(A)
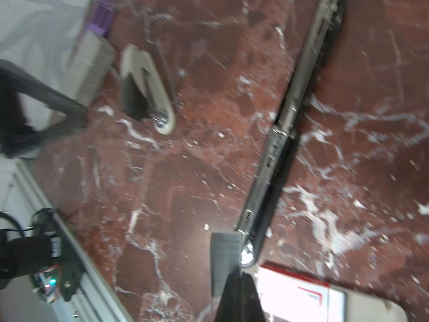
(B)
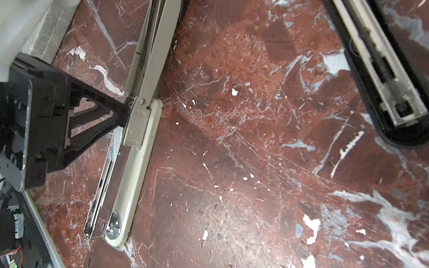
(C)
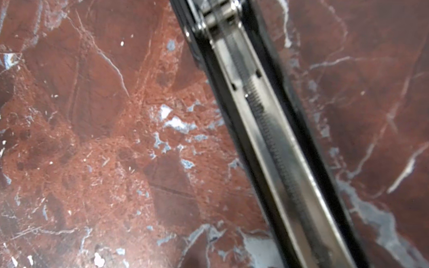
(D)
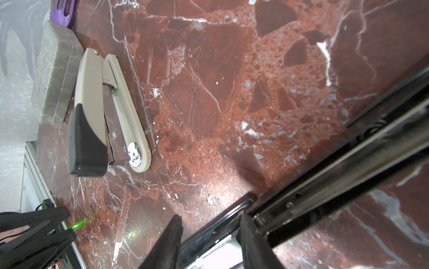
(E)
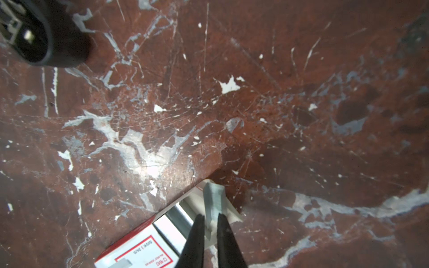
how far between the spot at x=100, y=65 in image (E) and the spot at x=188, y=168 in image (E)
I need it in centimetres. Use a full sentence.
The distance of the spot at x=100, y=65 in image (E) from the spot at x=188, y=168 in image (E) is about 9.0 centimetres.

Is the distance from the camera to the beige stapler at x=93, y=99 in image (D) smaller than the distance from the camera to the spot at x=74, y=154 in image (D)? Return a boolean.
False

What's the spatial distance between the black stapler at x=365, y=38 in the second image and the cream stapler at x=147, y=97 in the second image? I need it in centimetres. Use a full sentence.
Measured in 3D, the distance from the black stapler at x=365, y=38 in the second image to the cream stapler at x=147, y=97 in the second image is 17.8 centimetres.

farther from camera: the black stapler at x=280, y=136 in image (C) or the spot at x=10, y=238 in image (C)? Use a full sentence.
Between the black stapler at x=280, y=136 in image (C) and the spot at x=10, y=238 in image (C), the greater distance from the camera belongs to the spot at x=10, y=238 in image (C).

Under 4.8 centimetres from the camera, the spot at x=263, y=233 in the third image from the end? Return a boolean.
False

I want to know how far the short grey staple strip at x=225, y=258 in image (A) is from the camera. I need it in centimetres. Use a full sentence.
The short grey staple strip at x=225, y=258 in image (A) lies at roughly 8.6 centimetres from the camera.

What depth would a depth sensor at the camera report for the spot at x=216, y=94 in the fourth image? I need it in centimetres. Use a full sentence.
Relative to the camera, the spot at x=216, y=94 in the fourth image sits at a depth of 13.5 centimetres.

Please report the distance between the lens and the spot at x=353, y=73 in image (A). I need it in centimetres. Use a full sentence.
From the lens, the spot at x=353, y=73 in image (A) is about 20.1 centimetres away.

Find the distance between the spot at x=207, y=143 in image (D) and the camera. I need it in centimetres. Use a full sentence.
The spot at x=207, y=143 in image (D) sits 14.1 centimetres from the camera.

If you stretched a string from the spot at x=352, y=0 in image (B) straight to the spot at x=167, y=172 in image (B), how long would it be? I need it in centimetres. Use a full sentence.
Going straight from the spot at x=352, y=0 in image (B) to the spot at x=167, y=172 in image (B) covers 18.9 centimetres.

